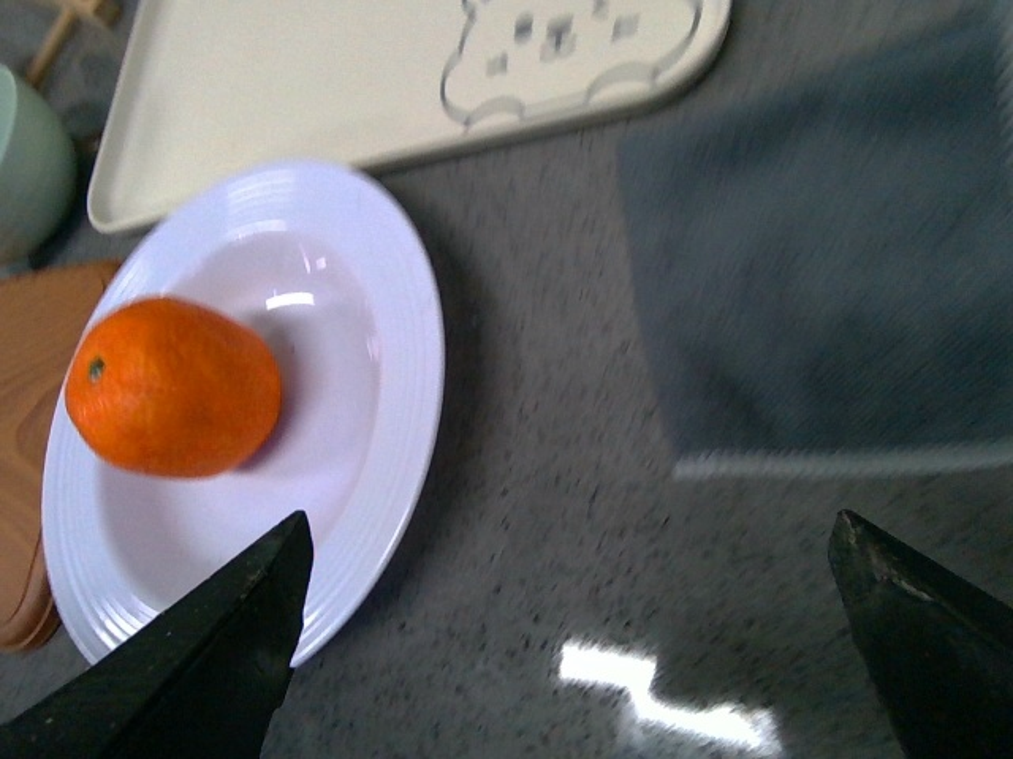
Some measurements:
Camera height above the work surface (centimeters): 19.5
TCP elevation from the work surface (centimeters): 9.9
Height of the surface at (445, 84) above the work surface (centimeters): 0.0
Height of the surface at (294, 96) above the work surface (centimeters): 0.0
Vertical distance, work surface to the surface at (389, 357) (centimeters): 2.3
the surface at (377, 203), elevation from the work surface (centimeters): 2.6
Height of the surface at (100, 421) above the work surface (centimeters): 6.7
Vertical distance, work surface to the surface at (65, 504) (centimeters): 3.1
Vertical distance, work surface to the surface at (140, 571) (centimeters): 2.5
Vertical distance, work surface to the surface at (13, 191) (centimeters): 3.3
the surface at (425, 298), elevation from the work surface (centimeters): 2.5
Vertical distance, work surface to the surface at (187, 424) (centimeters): 4.8
